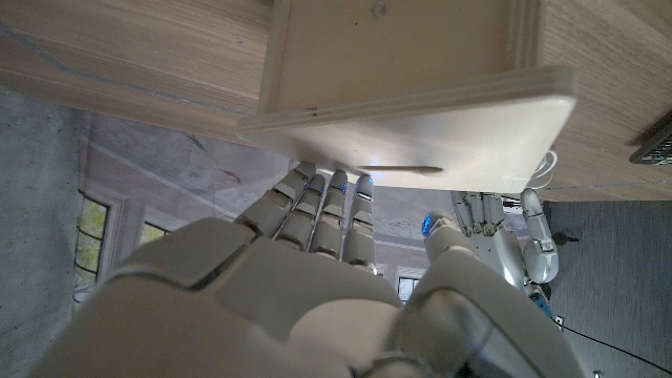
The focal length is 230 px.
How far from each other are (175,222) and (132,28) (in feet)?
1.75

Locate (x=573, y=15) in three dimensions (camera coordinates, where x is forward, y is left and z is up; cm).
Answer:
(18.9, -19.0, 13.6)

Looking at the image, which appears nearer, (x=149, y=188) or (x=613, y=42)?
(x=613, y=42)

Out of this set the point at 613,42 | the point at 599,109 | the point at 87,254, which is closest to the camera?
the point at 613,42

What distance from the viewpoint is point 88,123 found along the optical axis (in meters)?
0.64

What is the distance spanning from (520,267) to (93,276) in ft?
3.22

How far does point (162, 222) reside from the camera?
0.66m

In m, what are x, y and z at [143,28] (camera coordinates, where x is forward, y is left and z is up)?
(0.260, 0.220, 0.173)

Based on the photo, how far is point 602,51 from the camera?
0.733 ft

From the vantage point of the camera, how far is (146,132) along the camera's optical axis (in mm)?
665

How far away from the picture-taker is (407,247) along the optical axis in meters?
0.86

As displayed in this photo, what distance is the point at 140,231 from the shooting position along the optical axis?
2.138 feet

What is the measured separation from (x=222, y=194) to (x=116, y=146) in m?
0.30

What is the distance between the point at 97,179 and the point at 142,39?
0.58 m

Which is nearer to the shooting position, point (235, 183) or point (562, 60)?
point (562, 60)

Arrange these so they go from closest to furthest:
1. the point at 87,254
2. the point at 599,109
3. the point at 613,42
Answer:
the point at 613,42 → the point at 599,109 → the point at 87,254

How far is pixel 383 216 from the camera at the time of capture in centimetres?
83.9

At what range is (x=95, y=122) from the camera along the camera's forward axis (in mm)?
642

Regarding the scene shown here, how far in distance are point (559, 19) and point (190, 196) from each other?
801 mm

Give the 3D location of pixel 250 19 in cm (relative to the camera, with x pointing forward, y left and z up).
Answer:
(23.6, 9.1, 16.6)

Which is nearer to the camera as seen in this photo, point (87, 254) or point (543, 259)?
point (543, 259)

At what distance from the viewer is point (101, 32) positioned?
0.887 feet

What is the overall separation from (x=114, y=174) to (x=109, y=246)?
0.595ft
